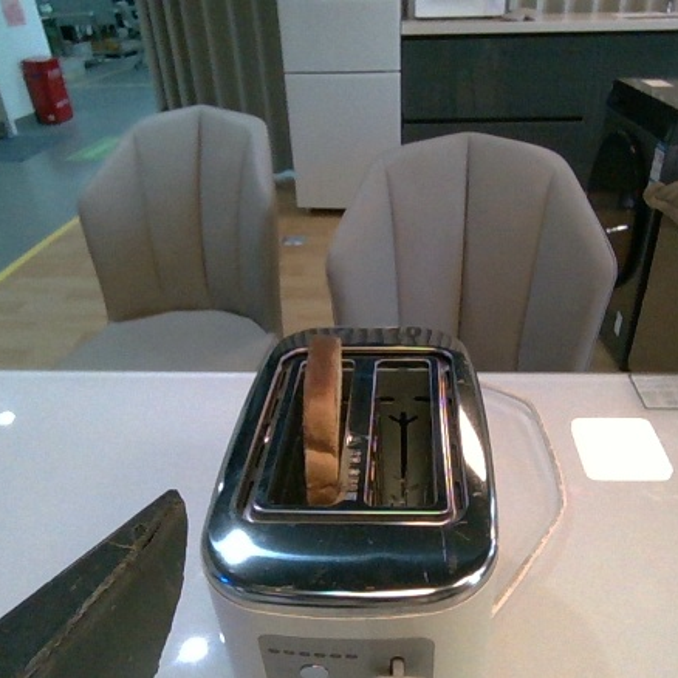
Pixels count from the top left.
> gripper to the toaster at (352, 602) move?? left right up down fwd back
[A] 2.4cm to the right, 15.1cm down, 10.9cm forward [B] 2.4cm to the right, 15.1cm up, 10.9cm forward [C] 2.4cm to the left, 15.1cm up, 10.9cm forward [D] 2.4cm to the left, 15.1cm down, 10.9cm forward
[D] 2.4cm to the left, 15.1cm down, 10.9cm forward
> find the forward offset of the bread from the fingertips along the approach axis
[A] 120.2cm [B] 68.0cm [C] 21.8cm [D] 38.5cm
[C] 21.8cm
> For the bread, what's the left/right correction for the gripper?
[A] 4.6cm to the right [B] 4.6cm to the left
[B] 4.6cm to the left
